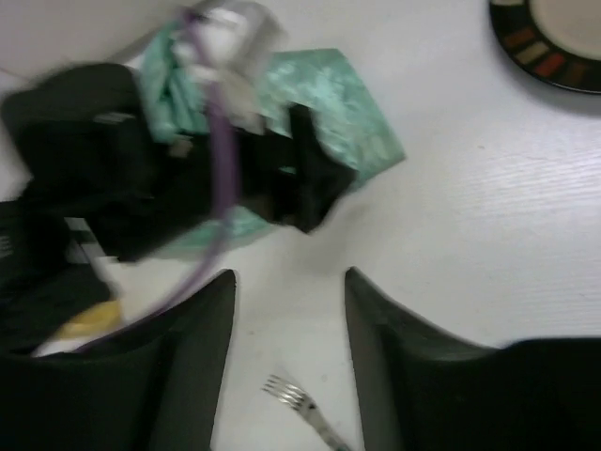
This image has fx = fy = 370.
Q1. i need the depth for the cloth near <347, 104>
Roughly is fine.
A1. 0.41 m

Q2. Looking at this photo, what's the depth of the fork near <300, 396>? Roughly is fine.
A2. 0.40 m

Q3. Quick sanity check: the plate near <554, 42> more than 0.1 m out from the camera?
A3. Yes

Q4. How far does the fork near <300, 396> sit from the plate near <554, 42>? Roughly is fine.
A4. 0.41 m

